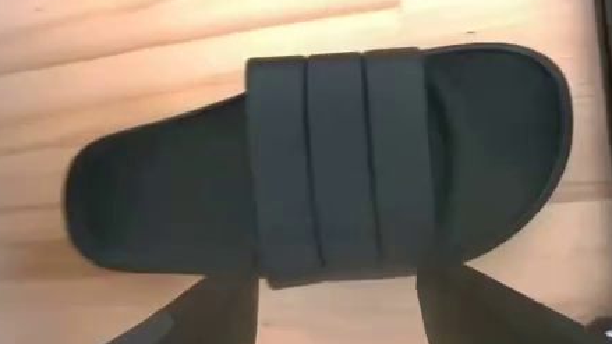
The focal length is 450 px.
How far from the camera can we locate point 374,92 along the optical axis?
198mm

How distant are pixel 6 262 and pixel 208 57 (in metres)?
0.208

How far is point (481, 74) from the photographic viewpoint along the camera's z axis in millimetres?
212

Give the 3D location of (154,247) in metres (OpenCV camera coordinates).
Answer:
(-0.086, 0.043, 0.256)

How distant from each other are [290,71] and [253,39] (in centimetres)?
8.3

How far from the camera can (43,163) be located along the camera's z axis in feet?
1.021

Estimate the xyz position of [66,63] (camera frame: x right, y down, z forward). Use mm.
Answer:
(-163, -74, 308)

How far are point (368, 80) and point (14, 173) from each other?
265 millimetres

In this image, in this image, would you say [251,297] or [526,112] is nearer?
[251,297]

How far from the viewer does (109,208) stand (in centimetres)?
26.4

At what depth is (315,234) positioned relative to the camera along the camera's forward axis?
0.649 feet

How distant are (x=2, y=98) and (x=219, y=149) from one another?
192 mm

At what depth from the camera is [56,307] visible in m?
0.306

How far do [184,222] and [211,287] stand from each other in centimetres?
17.6

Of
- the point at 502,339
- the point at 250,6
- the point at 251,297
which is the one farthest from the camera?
the point at 250,6

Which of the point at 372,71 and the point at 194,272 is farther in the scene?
the point at 194,272

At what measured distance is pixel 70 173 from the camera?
27.3 centimetres

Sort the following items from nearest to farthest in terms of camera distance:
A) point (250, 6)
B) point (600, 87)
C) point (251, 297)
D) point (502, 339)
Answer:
point (502, 339) < point (251, 297) < point (600, 87) < point (250, 6)

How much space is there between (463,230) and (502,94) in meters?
0.065

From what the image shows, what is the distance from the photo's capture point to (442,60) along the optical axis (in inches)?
8.56

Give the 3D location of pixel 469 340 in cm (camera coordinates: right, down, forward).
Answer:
(3.0, 3.1, 8.1)

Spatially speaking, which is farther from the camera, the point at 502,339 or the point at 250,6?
the point at 250,6

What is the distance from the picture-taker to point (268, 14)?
271mm
